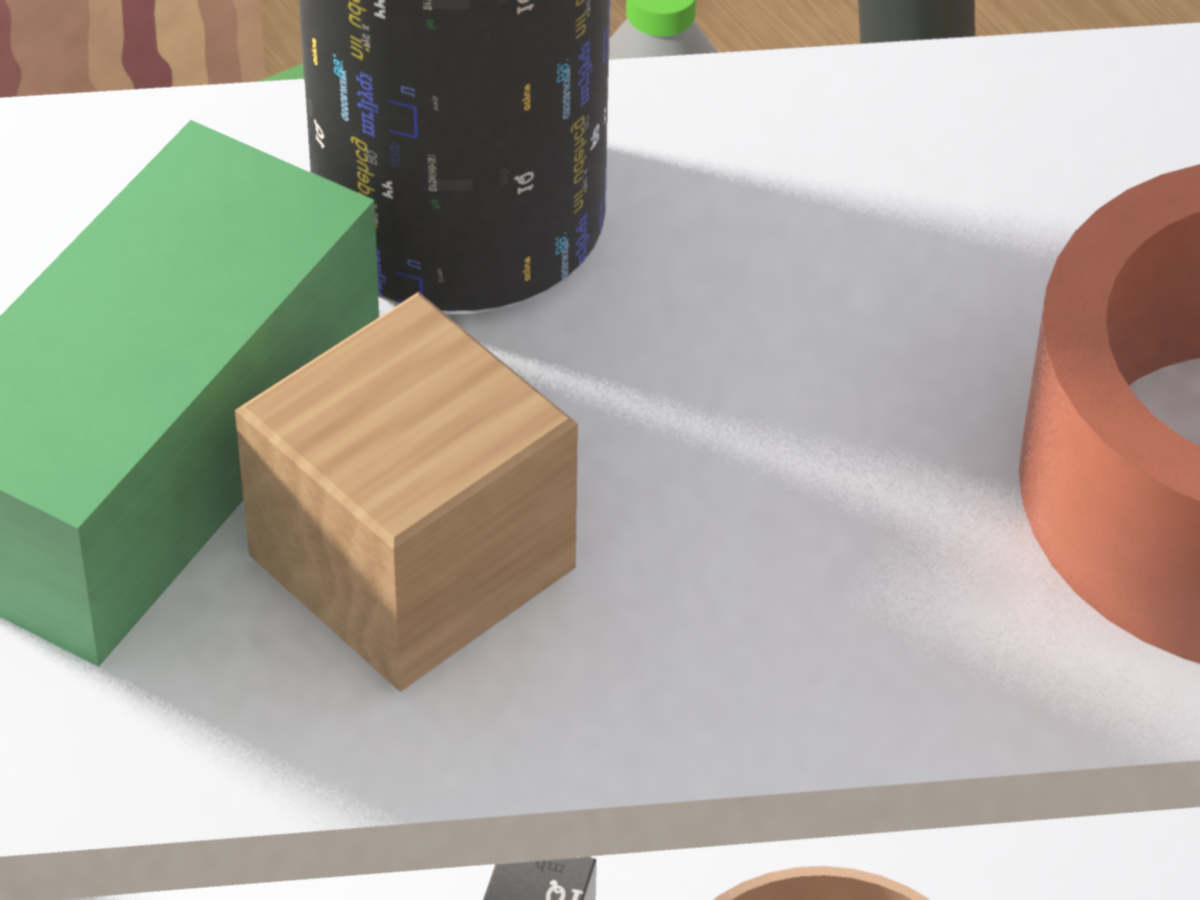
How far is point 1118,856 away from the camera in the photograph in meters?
1.058

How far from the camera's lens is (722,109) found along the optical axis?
83.6 centimetres

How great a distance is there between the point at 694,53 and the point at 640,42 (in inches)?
0.96

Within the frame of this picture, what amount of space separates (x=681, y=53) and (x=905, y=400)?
777 millimetres

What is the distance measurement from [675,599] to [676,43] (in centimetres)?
82.1

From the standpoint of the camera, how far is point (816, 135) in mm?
831

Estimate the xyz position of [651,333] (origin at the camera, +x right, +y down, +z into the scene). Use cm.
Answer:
(1.1, -2.6, 78.9)

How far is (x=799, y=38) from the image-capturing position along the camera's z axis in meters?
3.008

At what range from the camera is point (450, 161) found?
0.751 m

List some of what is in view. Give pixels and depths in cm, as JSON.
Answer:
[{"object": "cube", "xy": [409, 489], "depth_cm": 69.5}]

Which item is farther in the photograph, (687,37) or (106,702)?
(687,37)

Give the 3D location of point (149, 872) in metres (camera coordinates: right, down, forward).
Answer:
(-0.089, 0.083, 0.705)

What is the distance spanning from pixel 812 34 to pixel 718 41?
0.080m

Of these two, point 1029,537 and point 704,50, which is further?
point 704,50

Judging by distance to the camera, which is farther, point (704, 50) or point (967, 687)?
point (704, 50)

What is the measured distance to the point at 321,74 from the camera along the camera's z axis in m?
0.753

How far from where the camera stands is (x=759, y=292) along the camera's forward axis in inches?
31.41

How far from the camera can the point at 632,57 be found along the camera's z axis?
1.540 meters
